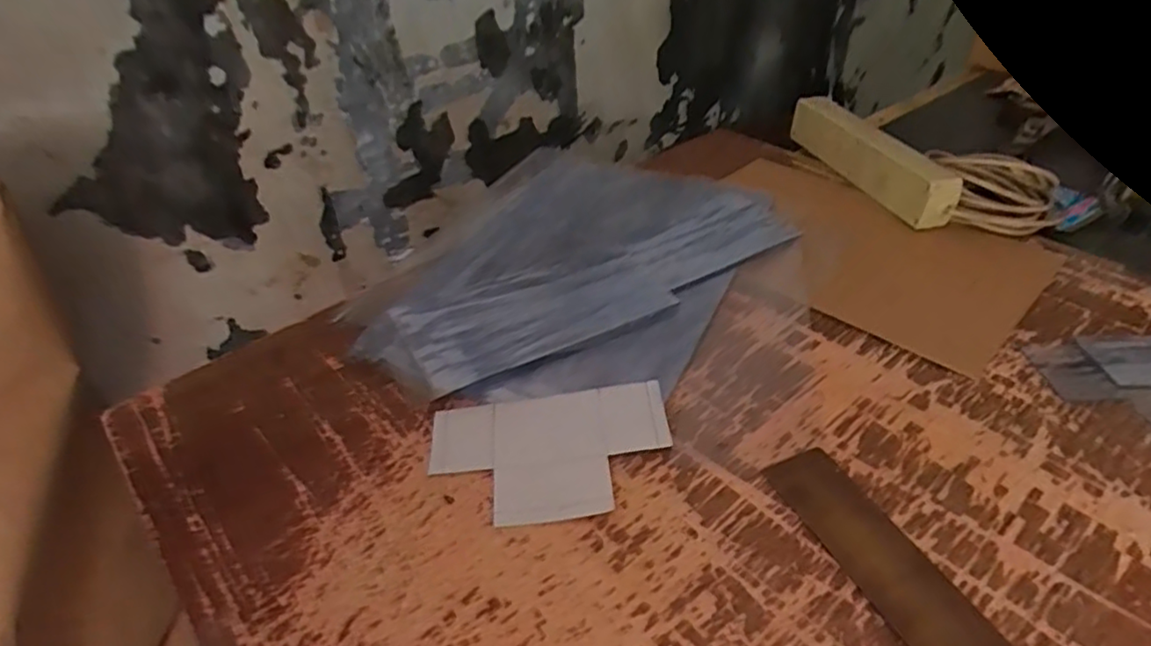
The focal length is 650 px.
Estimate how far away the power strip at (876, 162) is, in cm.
75.1
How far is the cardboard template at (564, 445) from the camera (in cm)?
46.0
